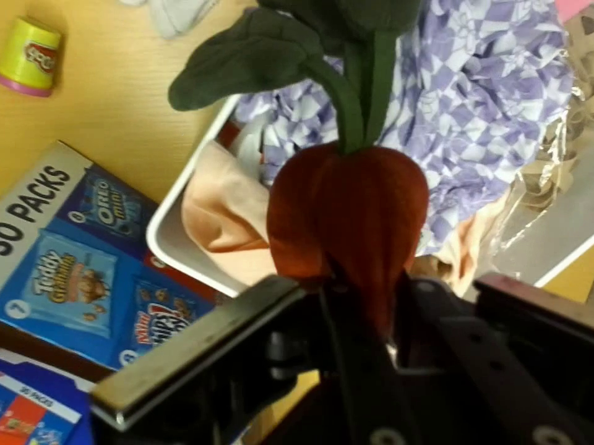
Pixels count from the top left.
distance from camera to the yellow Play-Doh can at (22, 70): 38 centimeters.
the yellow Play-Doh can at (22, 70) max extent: 6 centimeters.
